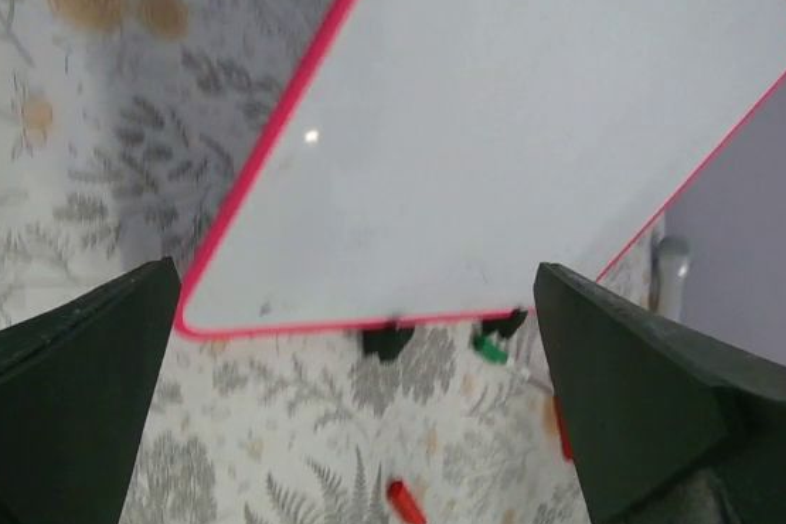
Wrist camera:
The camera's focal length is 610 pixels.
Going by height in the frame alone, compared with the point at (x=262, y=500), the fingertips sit higher.
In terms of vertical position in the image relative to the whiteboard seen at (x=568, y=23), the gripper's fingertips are further down.
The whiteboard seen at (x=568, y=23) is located 19.6 centimetres from the end effector's fingertips.
